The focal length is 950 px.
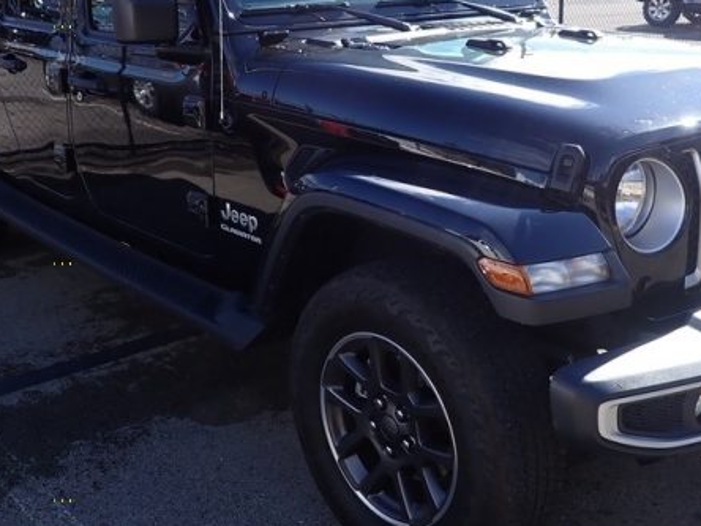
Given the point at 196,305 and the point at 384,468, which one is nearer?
the point at 384,468

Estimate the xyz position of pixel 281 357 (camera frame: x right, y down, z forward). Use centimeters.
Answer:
(-31, 43, 436)

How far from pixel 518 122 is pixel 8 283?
3.64 metres

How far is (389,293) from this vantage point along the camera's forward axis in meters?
2.61

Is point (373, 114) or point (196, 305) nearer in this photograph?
point (373, 114)

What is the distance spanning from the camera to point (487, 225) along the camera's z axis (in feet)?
7.80

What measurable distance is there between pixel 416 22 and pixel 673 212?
1.42 metres

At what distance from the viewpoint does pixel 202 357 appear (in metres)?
4.37

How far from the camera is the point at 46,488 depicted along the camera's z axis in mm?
3381

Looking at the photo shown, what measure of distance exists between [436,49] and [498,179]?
2.76ft

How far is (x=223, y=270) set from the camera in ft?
11.8

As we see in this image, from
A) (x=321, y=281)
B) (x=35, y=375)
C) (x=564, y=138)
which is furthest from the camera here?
(x=35, y=375)

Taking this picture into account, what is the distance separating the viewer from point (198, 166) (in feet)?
11.4

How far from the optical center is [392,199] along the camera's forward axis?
101 inches

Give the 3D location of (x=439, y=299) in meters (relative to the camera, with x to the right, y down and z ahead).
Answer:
(0.24, 0.10, 2.56)

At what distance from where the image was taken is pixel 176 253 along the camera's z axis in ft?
12.6

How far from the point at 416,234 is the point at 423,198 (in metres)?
0.11

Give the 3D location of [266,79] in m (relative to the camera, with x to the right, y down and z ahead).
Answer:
(-0.28, -0.62, 3.14)

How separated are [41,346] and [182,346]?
0.66 m

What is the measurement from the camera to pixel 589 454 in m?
2.44

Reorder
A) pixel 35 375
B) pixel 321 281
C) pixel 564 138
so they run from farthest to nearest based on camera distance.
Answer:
1. pixel 35 375
2. pixel 321 281
3. pixel 564 138

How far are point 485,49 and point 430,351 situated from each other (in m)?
1.23
